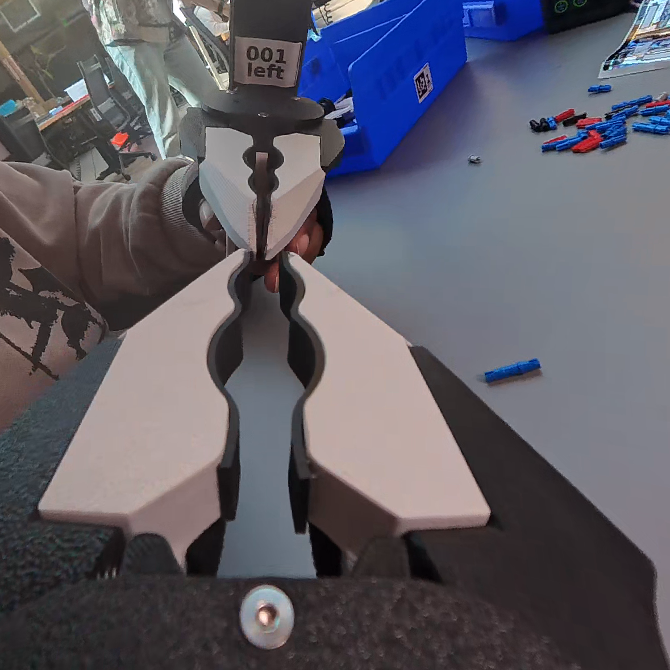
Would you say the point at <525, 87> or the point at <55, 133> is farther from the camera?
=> the point at <55, 133>
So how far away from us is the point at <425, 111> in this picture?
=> 52.1 cm
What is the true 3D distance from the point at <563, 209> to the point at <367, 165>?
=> 20.8 cm
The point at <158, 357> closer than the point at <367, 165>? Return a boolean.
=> true
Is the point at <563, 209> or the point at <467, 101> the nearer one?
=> the point at <563, 209>
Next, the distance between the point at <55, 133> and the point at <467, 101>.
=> 491.2 cm
